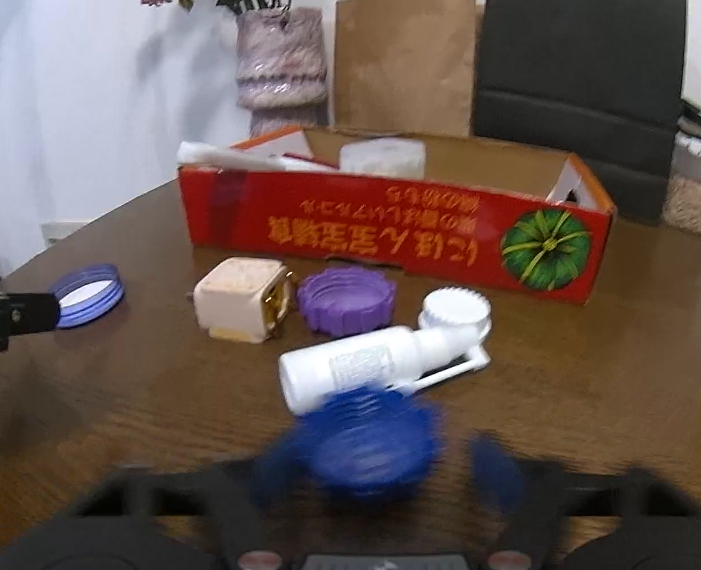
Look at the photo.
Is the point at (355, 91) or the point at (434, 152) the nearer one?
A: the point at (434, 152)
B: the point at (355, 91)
A
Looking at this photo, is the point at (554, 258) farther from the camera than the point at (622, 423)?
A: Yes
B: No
A
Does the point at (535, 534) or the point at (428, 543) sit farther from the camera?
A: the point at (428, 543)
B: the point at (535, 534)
A
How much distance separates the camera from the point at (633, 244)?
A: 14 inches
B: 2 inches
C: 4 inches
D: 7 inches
A
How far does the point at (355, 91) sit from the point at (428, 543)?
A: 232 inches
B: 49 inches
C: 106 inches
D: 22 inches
D
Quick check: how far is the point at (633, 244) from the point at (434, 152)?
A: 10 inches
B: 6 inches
A
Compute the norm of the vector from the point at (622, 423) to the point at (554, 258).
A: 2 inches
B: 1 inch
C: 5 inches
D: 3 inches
C
